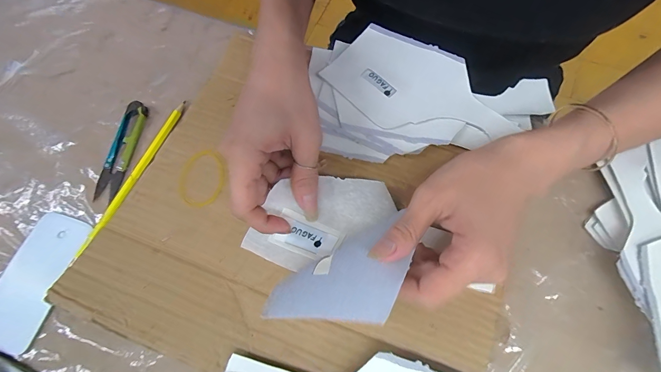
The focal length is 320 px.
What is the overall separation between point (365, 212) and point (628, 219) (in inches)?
8.03

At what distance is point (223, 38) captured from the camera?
341 millimetres

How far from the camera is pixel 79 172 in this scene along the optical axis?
0.290m

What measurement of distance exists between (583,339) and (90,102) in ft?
1.540

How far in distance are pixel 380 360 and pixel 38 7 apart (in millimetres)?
514

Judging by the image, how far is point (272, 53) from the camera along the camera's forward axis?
229 millimetres

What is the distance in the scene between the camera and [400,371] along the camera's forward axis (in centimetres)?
21.5

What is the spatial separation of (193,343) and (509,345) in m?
0.228

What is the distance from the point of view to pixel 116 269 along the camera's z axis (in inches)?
9.93

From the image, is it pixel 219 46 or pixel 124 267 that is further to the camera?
pixel 219 46

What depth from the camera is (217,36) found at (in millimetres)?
343

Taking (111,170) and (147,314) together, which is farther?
(111,170)

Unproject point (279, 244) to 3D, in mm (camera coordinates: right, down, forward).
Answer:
(-40, 47, 257)

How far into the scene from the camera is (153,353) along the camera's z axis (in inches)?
9.12

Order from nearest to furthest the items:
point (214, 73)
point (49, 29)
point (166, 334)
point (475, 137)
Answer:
point (166, 334), point (475, 137), point (214, 73), point (49, 29)

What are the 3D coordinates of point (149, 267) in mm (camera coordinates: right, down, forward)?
(-142, 64, 255)

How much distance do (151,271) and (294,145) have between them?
0.150 m

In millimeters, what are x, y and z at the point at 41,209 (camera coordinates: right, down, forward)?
(-250, 21, 282)

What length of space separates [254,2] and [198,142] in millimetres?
1356

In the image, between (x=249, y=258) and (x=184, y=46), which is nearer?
(x=249, y=258)

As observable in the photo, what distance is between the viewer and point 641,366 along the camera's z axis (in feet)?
0.727

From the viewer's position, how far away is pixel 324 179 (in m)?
0.261

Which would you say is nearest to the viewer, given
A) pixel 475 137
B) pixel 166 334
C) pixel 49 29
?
pixel 166 334
